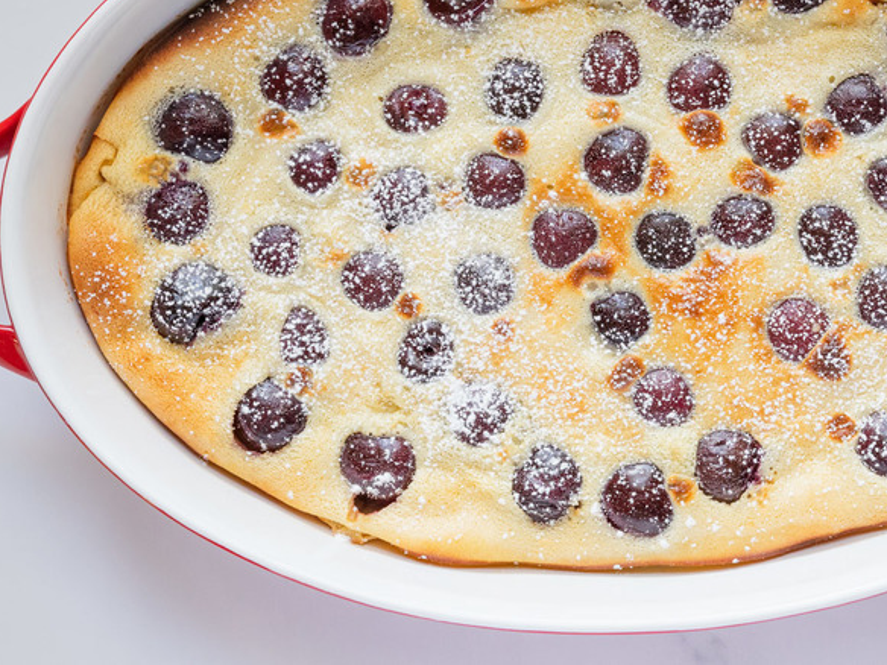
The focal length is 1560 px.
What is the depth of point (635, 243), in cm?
42.3
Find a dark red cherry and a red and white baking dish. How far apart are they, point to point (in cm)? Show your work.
Dark red cherry: at (193, 302), depth ≈ 42.1 cm
Red and white baking dish: at (596, 597), depth ≈ 41.5 cm
Offset across the image ≈ 13.4 cm
Depth offset = 42.1 − 41.5 = 0.6 cm
Straight-line distance = √(offset across the image² + depth offset²) = √(13.4² + 0.6²) = 13.4 cm
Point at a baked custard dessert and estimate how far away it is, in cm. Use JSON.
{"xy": [609, 230], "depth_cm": 42.2}
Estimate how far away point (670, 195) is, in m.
0.42
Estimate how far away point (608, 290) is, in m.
0.42
